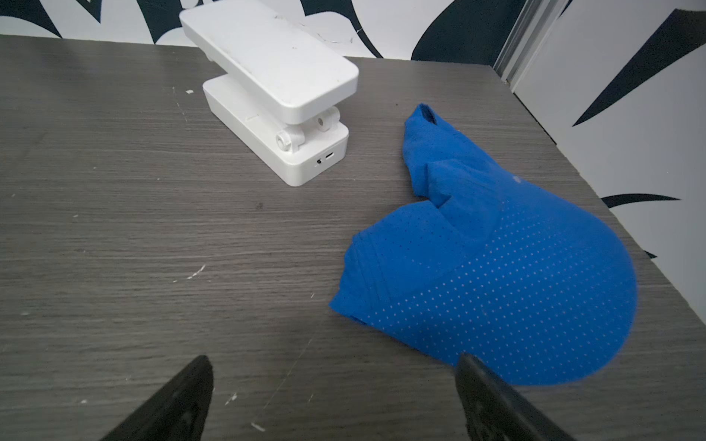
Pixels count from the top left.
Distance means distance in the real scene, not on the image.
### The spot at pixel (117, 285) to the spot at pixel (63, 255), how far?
The Euclidean distance from the spot at pixel (117, 285) to the spot at pixel (63, 255) measures 45 millimetres.

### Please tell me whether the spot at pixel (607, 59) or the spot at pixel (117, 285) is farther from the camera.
Of the pair the spot at pixel (607, 59) and the spot at pixel (117, 285), the one farther out is the spot at pixel (607, 59).

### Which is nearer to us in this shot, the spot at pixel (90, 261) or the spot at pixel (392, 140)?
Between the spot at pixel (90, 261) and the spot at pixel (392, 140), the one closer to the camera is the spot at pixel (90, 261).

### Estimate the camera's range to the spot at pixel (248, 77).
The picture puts the spot at pixel (248, 77) at a depth of 149 millimetres.

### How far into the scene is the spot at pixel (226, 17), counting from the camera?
The spot at pixel (226, 17) sits 180 millimetres from the camera.

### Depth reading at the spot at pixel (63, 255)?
From the viewpoint of this photo, the spot at pixel (63, 255) is 145 millimetres away.

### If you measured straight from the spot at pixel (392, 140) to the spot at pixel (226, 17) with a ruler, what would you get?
The segment joining the spot at pixel (392, 140) and the spot at pixel (226, 17) has a length of 161 millimetres.

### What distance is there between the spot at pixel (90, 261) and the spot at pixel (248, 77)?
A straight line from the spot at pixel (90, 261) to the spot at pixel (248, 77) would be 146 millimetres long.

